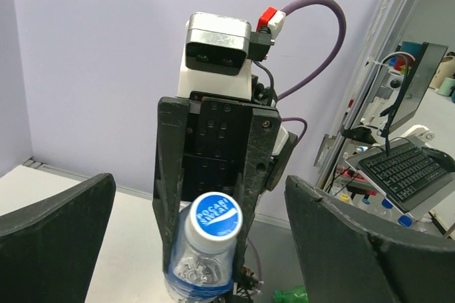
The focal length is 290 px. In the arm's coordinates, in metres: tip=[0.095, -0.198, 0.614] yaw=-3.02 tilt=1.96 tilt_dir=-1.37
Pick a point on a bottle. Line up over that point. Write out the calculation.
Bottle: pixel (199, 272)
Going straight down, the gripper lands at: (187, 225)
Offset right in the picture ≈ 0.012 m
Offset up in the picture ≈ -0.006 m
Picture right, in the arm's axes = (cos(yaw), sin(yaw)) = (cos(-3.02), sin(-3.02)) = (-0.993, -0.121)
Picture up, in the arm's axes = (-sin(yaw), cos(yaw)) = (0.121, -0.993)
Move = offset right × picture right + offset up × picture up = 0.012 × (-0.993, -0.121) + (-0.006) × (0.121, -0.993) = (-0.013, 0.005) m
New position = tip + move = (0.095, -0.198) + (-0.013, 0.005) = (0.082, -0.193) m
Length of the move = √((-0.013)² + 0.005²) = 0.014 m
Lined up before moving (within 0.02 m)? 0.014 < 0.02, so yes
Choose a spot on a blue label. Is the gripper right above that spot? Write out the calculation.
Blue label: pixel (217, 211)
Going straight down, the gripper lands at: (187, 225)
Offset right in the picture ≈ 0.015 m
Offset up in the picture ≈ 0.003 m
Picture right, in the arm's axes = (cos(yaw), sin(yaw)) = (cos(-3.02), sin(-3.02)) = (-0.993, -0.121)
Picture up, in the arm's axes = (-sin(yaw), cos(yaw)) = (0.121, -0.993)
Move = offset right × picture right + offset up × picture up = 0.015 × (-0.993, -0.121) + 0.003 × (0.121, -0.993) = (-0.015, -0.005) m
New position = tip + move = (0.095, -0.198) + (-0.015, -0.005) = (0.080, -0.203) m
Length of the move = √((-0.015)² + (-0.005)²) = 0.016 m
Lined up (within 0.02 m)? 0.016 < 0.02, so yes
